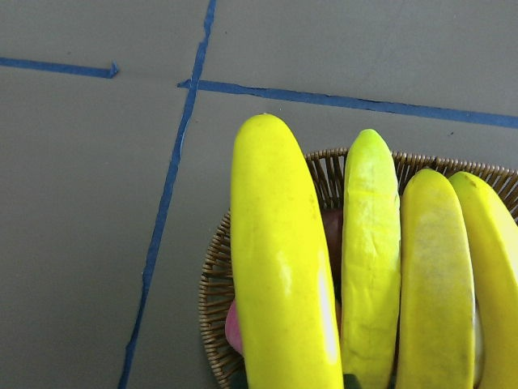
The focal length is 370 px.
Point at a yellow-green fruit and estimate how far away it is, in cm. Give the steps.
Location: (283, 281)
Opposite edges: (232, 259), (326, 248)
Apparent size = √((326 − 232)² + (259 − 248)²) = 95 px
Physical size ≈ 3.8 cm
Depth = focal length × physical size / apparent size = 370 × 3.8 / 95 = 14.8 cm
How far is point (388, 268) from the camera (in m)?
0.219
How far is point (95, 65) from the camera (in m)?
0.399
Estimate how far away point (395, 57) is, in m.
0.342
